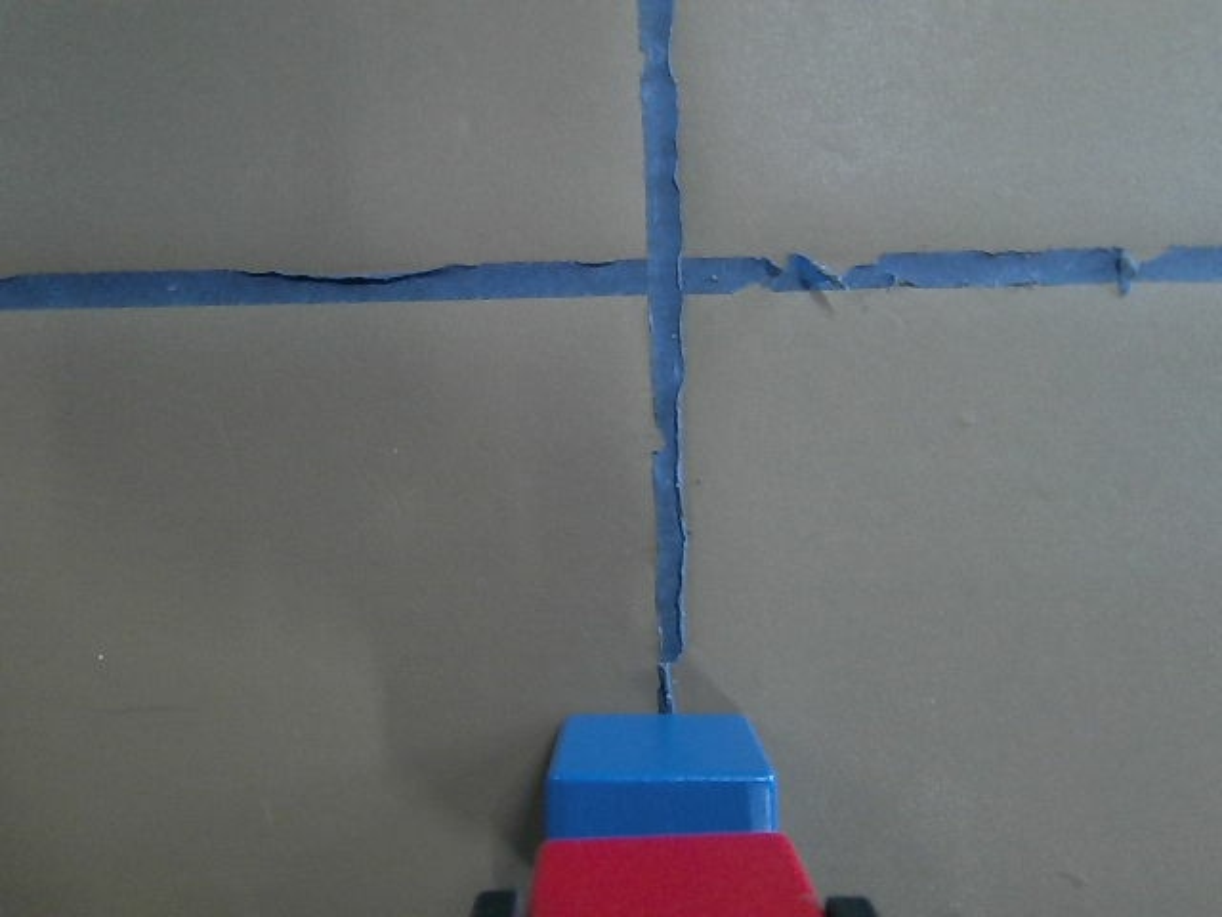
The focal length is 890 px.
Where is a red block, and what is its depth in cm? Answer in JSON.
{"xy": [694, 874], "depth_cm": 16.1}
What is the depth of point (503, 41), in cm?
24.4
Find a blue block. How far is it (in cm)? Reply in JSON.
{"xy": [631, 774], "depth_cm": 19.4}
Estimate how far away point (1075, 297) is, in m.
0.243
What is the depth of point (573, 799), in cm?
19.1
